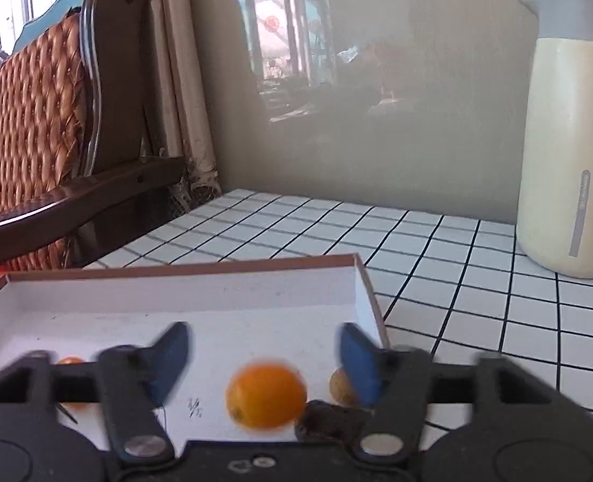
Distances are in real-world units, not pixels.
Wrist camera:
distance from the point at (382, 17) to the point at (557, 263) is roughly 356 millimetres
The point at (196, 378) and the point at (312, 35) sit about 463 millimetres from each other.
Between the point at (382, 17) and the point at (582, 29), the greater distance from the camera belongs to the point at (382, 17).
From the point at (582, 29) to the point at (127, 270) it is 440 millimetres.
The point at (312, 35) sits 506 millimetres from the camera.
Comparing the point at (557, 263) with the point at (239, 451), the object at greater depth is the point at (557, 263).
